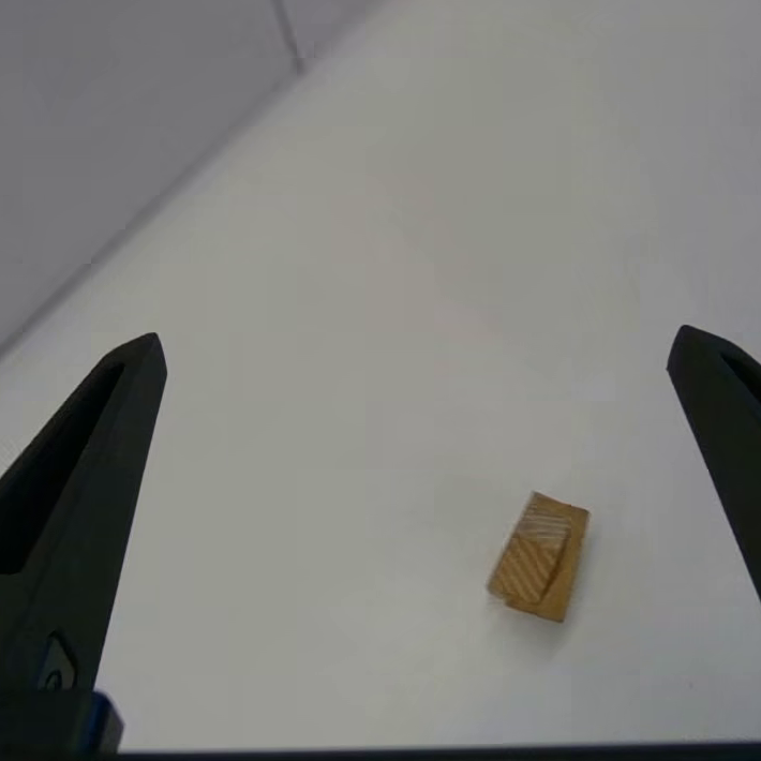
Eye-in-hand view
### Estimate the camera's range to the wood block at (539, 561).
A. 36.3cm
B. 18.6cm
A

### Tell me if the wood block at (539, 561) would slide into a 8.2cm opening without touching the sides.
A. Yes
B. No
A

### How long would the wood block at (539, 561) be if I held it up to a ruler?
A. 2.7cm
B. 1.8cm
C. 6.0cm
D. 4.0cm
C

